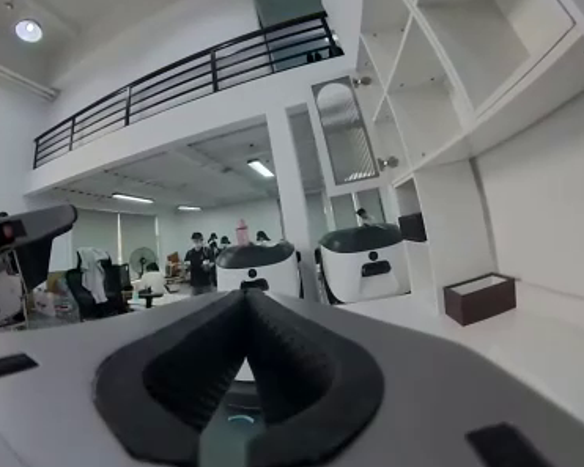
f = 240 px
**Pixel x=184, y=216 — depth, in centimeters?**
643.9 centimeters

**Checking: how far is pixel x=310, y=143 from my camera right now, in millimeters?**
3765 millimeters

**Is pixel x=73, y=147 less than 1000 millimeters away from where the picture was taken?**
no

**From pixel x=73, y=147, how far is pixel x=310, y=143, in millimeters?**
4468 millimeters

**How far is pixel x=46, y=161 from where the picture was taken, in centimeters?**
322.0 centimeters

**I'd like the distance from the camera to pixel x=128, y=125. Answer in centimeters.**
266.4 centimeters

